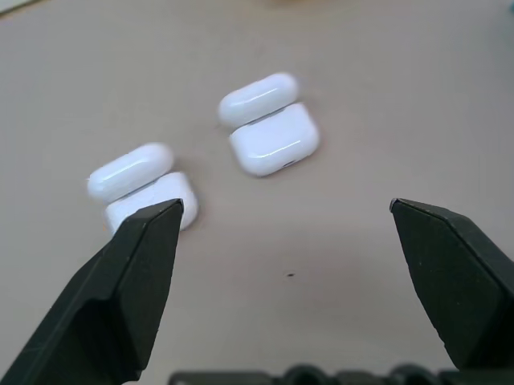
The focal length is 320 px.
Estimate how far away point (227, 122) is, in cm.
18.7
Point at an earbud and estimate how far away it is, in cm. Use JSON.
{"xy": [275, 135], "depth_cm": 18.3}
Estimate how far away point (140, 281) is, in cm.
6.7
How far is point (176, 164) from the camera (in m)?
0.199
